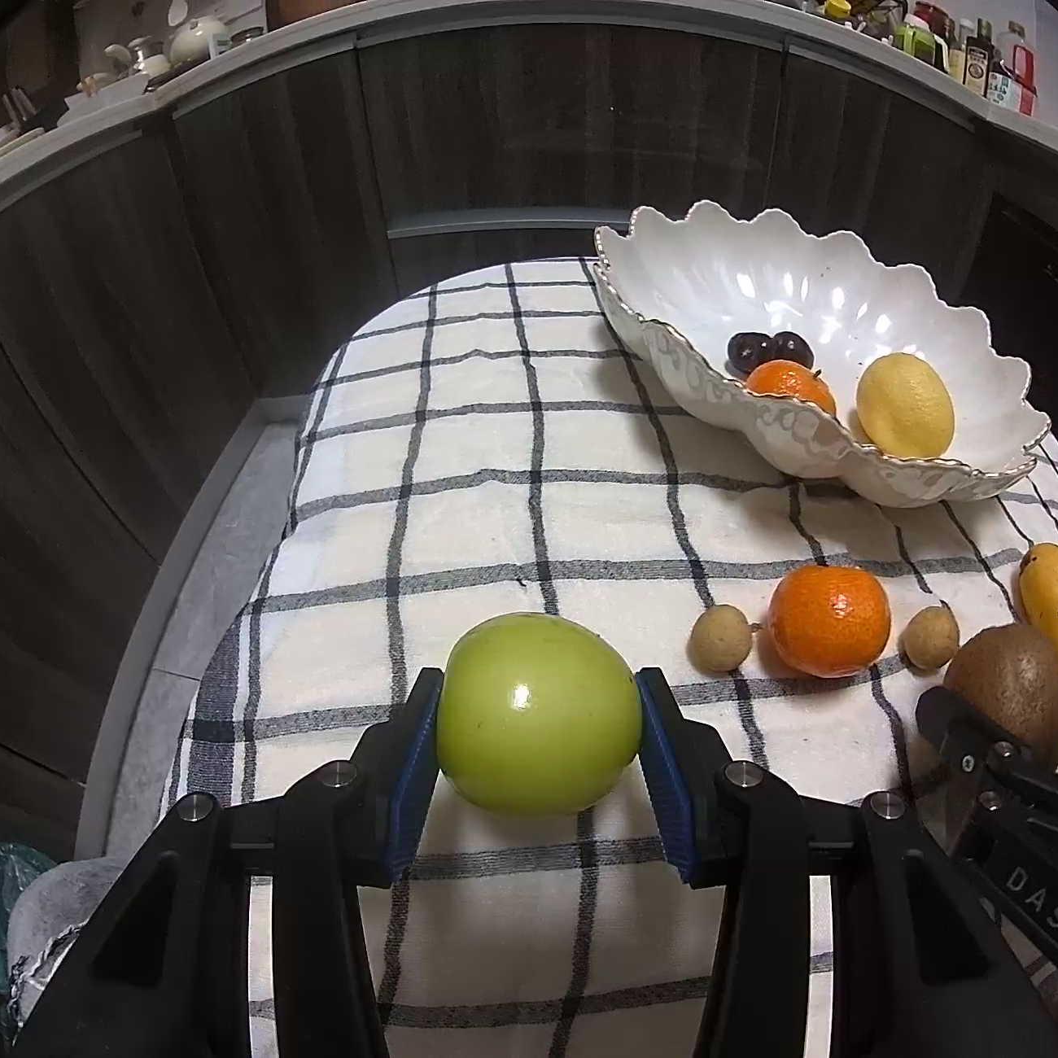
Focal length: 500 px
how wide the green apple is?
Roughly 41 mm
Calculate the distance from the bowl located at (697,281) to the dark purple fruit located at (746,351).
Roughly 96 mm
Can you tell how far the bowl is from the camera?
Roughly 300 mm
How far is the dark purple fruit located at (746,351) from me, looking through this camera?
Roughly 244 mm
